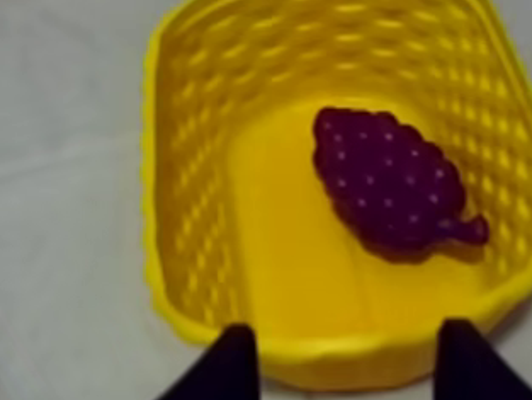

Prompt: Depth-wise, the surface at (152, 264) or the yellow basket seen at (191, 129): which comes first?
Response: The surface at (152, 264) is the nearer one.

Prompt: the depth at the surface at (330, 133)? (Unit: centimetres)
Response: About 36.8 centimeters.

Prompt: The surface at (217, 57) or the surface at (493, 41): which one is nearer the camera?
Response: The nearer one is the surface at (493, 41).

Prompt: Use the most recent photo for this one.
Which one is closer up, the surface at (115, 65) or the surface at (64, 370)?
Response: I'd say the surface at (64, 370).

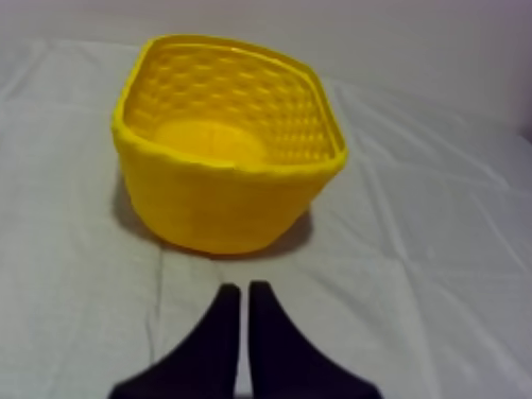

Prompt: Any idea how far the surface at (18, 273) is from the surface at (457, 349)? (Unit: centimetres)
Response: Roughly 37.7 centimeters.

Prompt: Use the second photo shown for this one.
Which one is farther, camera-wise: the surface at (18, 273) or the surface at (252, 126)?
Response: The surface at (252, 126).

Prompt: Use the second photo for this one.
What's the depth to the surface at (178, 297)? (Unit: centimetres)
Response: The camera is 30.4 centimeters from the surface at (178, 297).

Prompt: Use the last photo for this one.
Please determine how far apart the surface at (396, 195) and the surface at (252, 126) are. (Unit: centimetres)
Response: I'd say 18.7 centimeters.

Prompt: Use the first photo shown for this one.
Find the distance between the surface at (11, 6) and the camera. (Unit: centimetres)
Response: It's 54.6 centimeters away.

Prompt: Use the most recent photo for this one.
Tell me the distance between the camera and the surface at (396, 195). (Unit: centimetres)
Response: I'd say 47.0 centimeters.

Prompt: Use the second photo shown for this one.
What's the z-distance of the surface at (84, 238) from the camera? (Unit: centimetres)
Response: It's 31.9 centimeters away.

